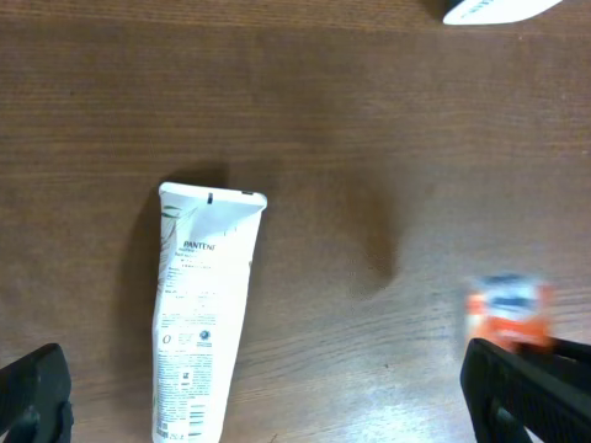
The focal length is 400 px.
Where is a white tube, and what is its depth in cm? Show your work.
Pixel: (211, 215)
Opposite edges: (156, 312), (243, 316)
Size in pixels = √((243 − 156)² + (316 − 312)²) = 87 px
Actual size ≈ 6.0 cm
Distance = focal length × actual size / size in pixels = 400 × 6.0 / 87 = 27.6 cm
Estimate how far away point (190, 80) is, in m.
0.276
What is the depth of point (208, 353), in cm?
27.7
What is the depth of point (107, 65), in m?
0.262
